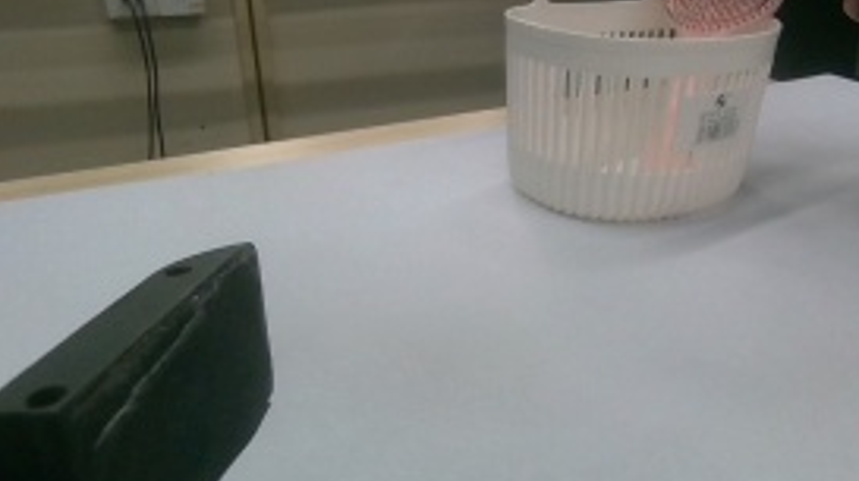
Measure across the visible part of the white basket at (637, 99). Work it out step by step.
True size: about 14.0 cm
Edges: (507, 39), (760, 102)
Size in pixels = sqrt((760 - 507)^2 + (102 - 39)^2) = 261 px
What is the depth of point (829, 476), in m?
0.215
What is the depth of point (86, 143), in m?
1.305
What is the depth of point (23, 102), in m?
1.228
